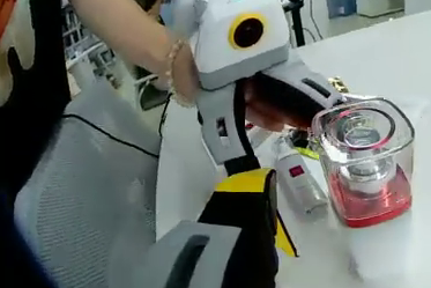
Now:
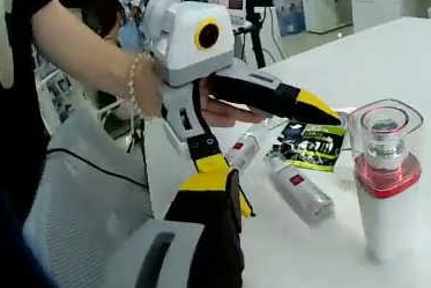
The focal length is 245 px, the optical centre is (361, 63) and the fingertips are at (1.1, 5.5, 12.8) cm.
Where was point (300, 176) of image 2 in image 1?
[301, 167]
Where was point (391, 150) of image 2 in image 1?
[371, 171]
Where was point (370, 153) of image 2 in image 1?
[343, 172]
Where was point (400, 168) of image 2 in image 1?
[384, 191]
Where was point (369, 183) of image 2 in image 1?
[340, 209]
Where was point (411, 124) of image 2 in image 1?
[398, 138]
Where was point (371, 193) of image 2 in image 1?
[343, 221]
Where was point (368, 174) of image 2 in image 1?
[339, 197]
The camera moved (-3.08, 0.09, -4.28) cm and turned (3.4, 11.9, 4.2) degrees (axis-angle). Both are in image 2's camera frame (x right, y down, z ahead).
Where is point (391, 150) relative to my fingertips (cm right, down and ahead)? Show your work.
Same point in image 1: (371, 171)
Lens distortion: small
Without the rotation = (371, 171) rotated by (-3.4, -11.9, -4.2) degrees = (328, 191)
Disparity in x = 328 - 391 = -63 px
Pixels from centre = 328 - 361 = -33 px
Depth = (focal length * move right - pixels from centre * move ahead) / disparity = (245 * (-3.08) - (-33) * (-4.28)) / (-63) = (-754.6 - 141.24) / (-63) = -895.84 / (-63) = 14.2 cm
Right of the camera ~ 1.8 cm
Down from the camera ~ 5.3 cm
Offset = (right, down, depth) - fingertips = (1.8, 5.3, 14.2) - (1.1, 5.5, 12.8) = (0.7, -0.2, 1.4) cm
If I closed now, would that point be between the fingertips? maybe
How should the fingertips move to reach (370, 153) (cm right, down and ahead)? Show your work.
Same point in image 1: (343, 172)
Lens distortion: small
Without the rotation = (343, 172) rotated by (-3.4, -11.9, -4.2) degrees = (298, 197)
Disparity in x = 298 - 370 = -72 px
Pixels from centre = 298 - 361 = -63 px
Depth = (focal length * move right - pixels from centre * move ahead) / disparity = (245 * (-3.08) - (-63) * (-4.28)) / (-72) = (-754.6 - 269.64) / (-72) = -1024.24 / (-72) = 14.2 cm
Right of the camera ~ 0.5 cm
Down from the camera ~ 5.5 cm
Offset = (right, down, depth) - fingertips = (0.5, 5.5, 14.2) - (1.1, 5.5, 12.8) = (-0.6, 0.0, 1.4) cm
If I closed now, would that point be between the fingertips? maybe
